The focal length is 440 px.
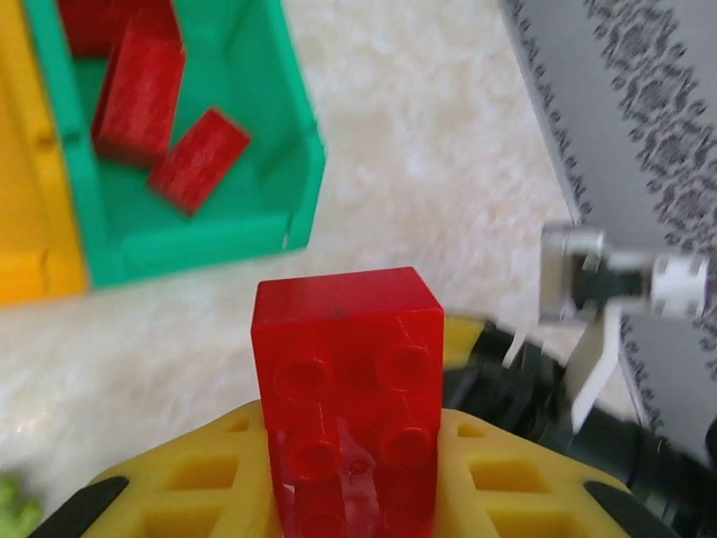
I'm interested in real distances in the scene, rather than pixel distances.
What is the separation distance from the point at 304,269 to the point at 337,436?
0.229m

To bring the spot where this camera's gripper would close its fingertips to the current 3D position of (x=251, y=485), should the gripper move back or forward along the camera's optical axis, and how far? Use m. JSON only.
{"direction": "back", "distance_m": 0.030}

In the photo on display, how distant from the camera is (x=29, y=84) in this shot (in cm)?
17.5

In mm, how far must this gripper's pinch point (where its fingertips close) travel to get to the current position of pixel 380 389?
19

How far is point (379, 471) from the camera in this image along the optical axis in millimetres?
84

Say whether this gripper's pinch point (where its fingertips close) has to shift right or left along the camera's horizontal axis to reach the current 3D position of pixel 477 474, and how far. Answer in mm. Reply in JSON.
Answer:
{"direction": "right", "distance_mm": 19}

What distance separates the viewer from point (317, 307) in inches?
3.08

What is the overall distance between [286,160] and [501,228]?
234 millimetres

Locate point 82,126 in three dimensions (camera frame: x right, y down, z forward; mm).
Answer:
(-111, -61, 181)

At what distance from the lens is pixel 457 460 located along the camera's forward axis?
7.0 cm

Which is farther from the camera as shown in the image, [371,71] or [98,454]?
[371,71]

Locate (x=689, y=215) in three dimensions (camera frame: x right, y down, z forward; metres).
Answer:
(0.347, -0.058, 0.446)

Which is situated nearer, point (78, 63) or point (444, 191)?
point (78, 63)

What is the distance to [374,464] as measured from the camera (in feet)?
0.276

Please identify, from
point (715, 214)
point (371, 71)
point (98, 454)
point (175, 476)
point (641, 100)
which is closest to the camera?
point (175, 476)

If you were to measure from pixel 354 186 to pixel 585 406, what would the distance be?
0.732 feet

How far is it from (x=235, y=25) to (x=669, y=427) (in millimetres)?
609

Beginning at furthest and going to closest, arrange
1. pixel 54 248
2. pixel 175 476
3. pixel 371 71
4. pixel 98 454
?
pixel 371 71 → pixel 98 454 → pixel 54 248 → pixel 175 476

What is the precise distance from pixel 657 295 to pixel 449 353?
0.336 ft

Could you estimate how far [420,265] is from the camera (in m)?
0.356

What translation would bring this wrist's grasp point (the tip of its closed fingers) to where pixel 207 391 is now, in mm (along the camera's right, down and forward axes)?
(-86, 37, 169)

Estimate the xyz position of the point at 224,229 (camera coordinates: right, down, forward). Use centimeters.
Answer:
(-6.8, -2.3, 23.7)

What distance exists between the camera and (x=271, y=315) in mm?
77

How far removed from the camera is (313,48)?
13.44 inches

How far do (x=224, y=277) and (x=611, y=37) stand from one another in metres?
0.477

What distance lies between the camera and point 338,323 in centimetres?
7.5

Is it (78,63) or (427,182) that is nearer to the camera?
(78,63)
